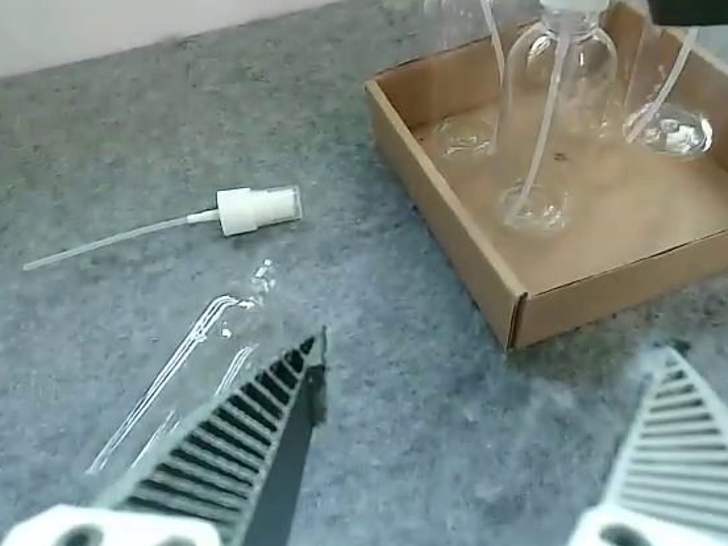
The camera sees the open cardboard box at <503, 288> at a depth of 22.3 cm.
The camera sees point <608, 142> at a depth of 31.4 cm.
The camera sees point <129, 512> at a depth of 8.2 cm.
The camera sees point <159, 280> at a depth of 28.8 cm.
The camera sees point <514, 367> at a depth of 24.6 cm.
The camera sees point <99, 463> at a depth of 23.7 cm.
